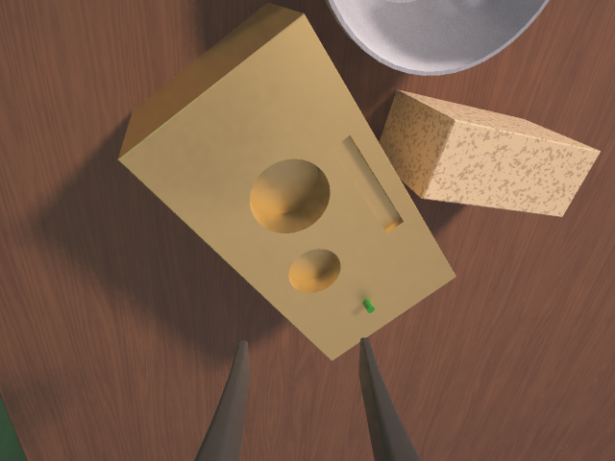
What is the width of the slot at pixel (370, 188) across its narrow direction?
about 1 centimeter
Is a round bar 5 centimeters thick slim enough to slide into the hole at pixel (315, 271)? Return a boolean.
false
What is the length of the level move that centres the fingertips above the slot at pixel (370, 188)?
about 6 centimeters
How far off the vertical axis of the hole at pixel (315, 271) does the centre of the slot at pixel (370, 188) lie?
about 5 centimeters
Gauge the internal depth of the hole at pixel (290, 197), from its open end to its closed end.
about 2 centimeters
